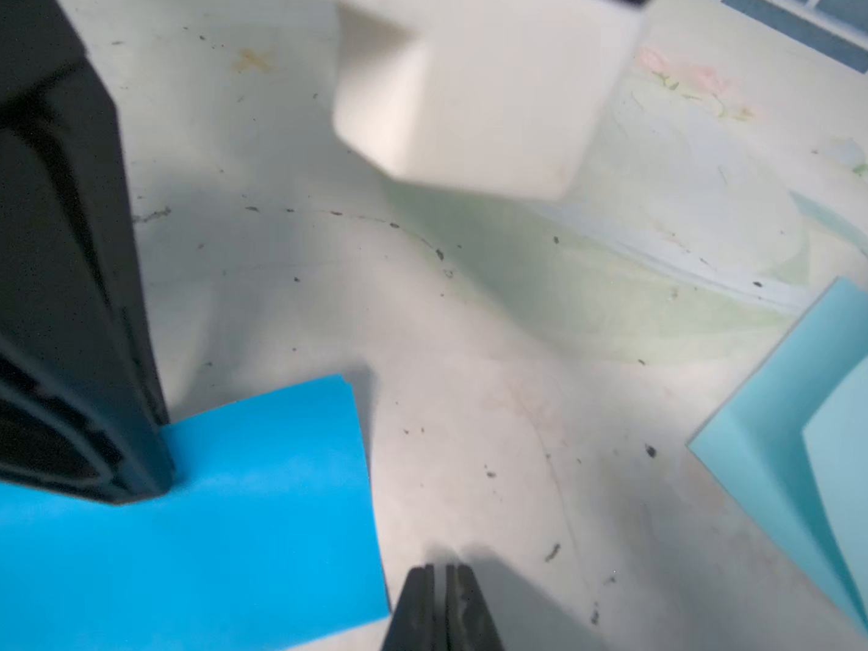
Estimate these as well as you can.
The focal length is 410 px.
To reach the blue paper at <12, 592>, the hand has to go left.
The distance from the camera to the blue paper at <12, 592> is 9.1 centimetres.
